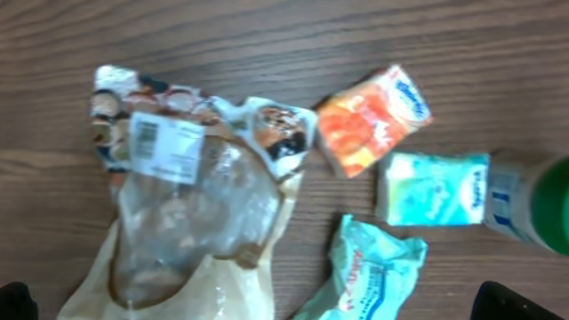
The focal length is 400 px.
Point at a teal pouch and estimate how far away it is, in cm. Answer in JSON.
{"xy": [354, 300], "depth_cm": 27.5}
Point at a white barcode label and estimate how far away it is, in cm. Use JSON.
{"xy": [165, 144], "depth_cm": 25.7}
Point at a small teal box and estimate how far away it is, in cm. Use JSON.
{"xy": [432, 190], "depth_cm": 28.0}
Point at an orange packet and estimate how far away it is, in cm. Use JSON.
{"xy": [371, 120], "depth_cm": 27.3}
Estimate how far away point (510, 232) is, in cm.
28.1
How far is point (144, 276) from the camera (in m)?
0.27
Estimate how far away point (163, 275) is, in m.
0.27
